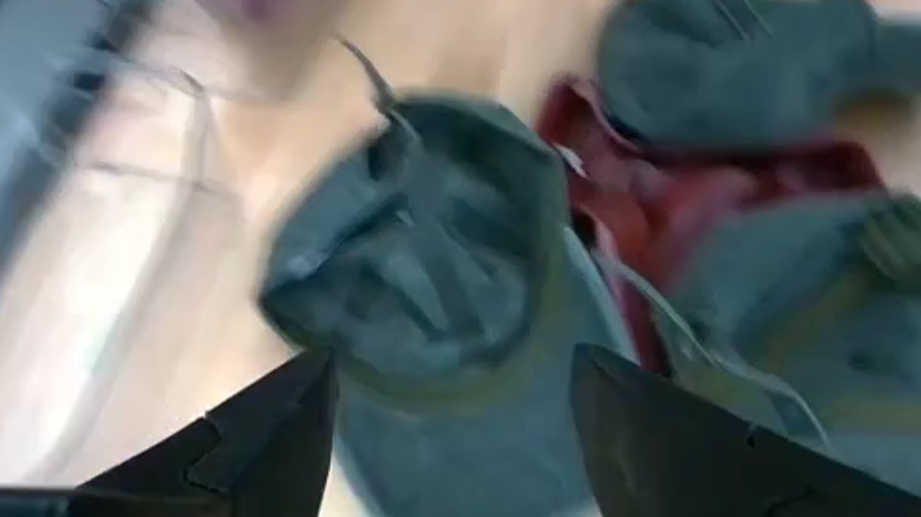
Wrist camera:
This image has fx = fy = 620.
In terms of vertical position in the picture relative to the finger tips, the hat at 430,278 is further up.
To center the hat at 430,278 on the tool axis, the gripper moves 2 centimeters to the right and 7 centimeters down.
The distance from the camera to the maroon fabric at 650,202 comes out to 36 centimeters.
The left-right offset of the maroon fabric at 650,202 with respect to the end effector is 15 centimeters to the right.
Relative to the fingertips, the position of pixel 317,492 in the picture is lower.
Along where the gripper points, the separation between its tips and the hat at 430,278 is 24 centimeters.
